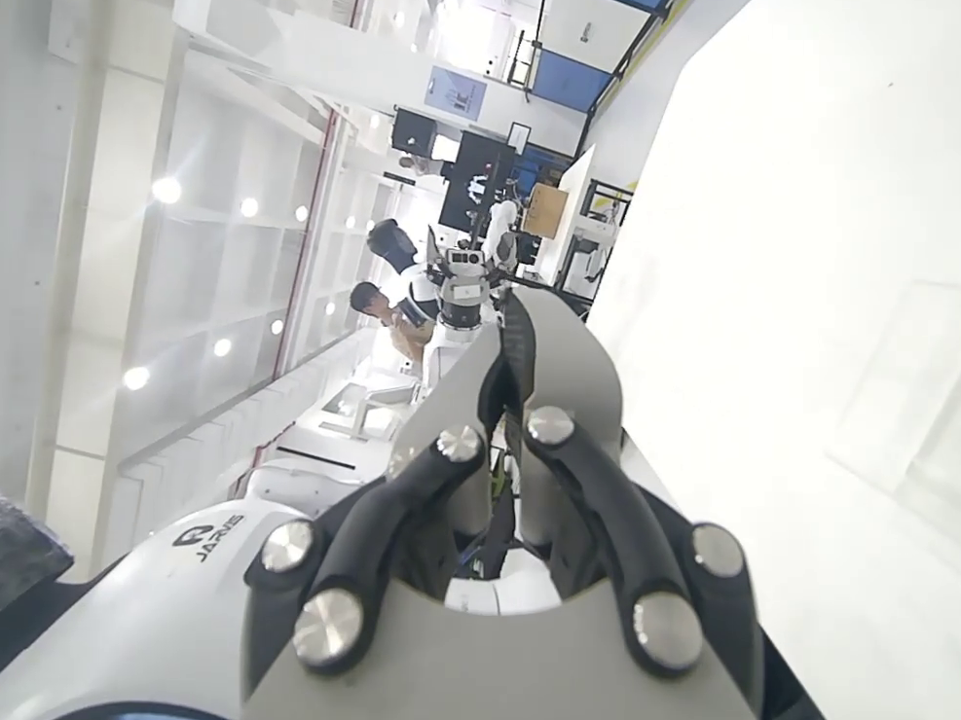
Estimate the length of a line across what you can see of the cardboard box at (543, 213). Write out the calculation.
True size: about 23.8 cm
Edge pixels: (537, 235), (552, 186)
Size in the image = sqrt((552 - 537)^2 + (235 - 186)^2) = 51 px
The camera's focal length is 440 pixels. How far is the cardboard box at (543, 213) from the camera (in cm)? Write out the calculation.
Depth = focal length * true size / size in the image = 440 * 23.8 / 51 = 205.3 cm
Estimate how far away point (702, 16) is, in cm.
273.2
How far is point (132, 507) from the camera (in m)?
3.306
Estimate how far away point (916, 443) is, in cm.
21.8
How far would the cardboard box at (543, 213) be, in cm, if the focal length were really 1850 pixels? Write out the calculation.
Depth = focal length * true size / size in the image = 1850 * 23.8 / 51 = 863.3 cm
